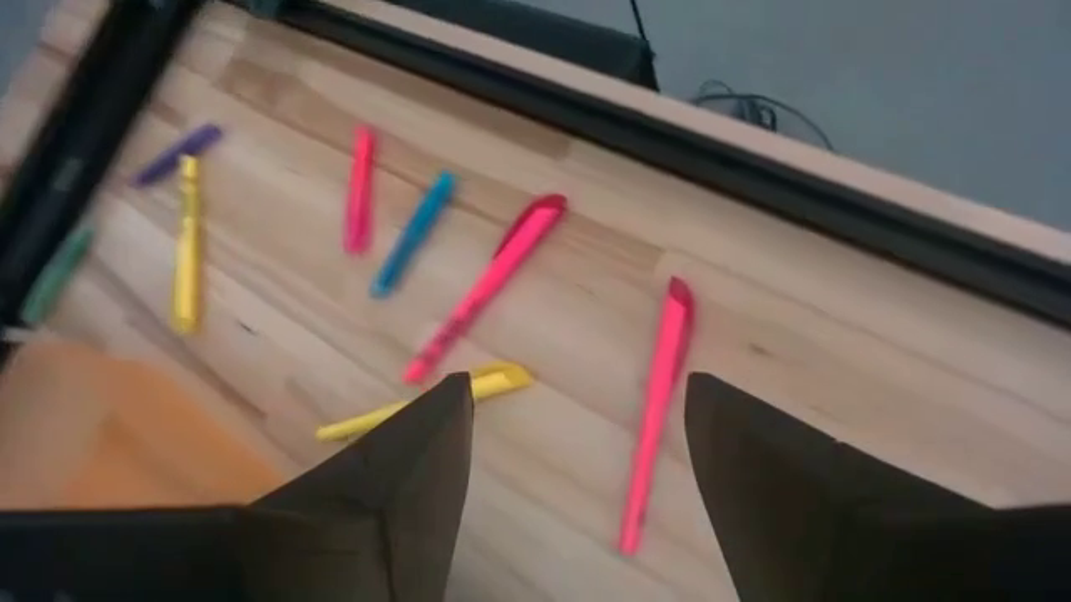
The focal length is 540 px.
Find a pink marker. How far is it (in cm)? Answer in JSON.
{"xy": [678, 308], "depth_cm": 27.2}
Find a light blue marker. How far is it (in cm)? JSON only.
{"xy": [425, 216], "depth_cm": 32.9}
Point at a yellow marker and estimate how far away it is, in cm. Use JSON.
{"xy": [188, 251], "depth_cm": 38.7}
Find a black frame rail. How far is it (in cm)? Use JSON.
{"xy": [988, 266], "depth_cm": 23.2}
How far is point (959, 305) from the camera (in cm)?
23.9
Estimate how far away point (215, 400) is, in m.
0.359
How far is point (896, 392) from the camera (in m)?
0.240
